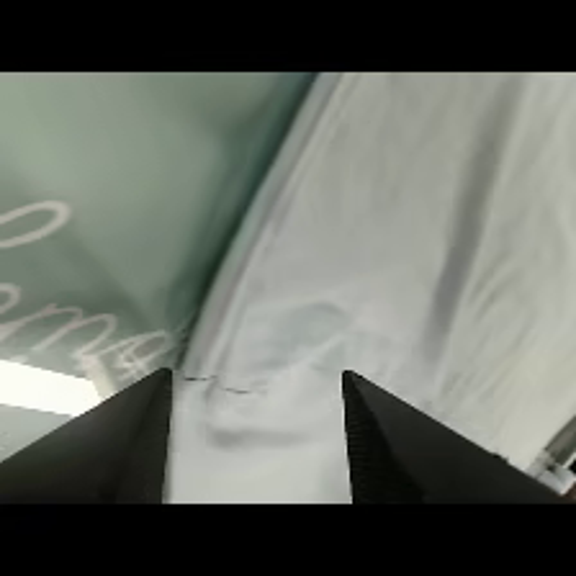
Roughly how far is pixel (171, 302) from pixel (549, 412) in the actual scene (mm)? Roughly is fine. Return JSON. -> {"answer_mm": 497}
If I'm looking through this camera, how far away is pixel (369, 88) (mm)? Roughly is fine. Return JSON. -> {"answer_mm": 183}
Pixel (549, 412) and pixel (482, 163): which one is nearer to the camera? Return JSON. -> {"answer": "pixel (482, 163)"}
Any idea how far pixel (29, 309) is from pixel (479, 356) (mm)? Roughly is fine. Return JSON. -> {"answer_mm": 290}
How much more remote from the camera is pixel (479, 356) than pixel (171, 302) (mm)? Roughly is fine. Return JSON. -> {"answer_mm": 192}
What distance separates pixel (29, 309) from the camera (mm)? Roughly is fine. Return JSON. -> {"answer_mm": 149}
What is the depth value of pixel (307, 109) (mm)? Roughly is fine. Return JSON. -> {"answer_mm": 170}
